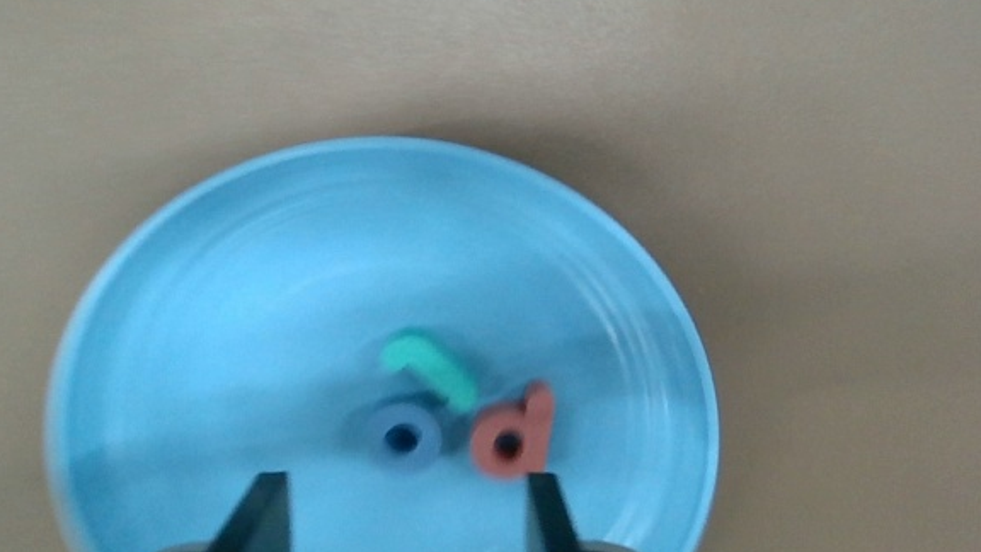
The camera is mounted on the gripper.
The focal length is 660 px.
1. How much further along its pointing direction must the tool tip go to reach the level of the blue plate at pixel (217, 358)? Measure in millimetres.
36 millimetres
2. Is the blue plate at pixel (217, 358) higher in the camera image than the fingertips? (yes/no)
yes
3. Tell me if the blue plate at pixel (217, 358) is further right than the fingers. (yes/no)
no
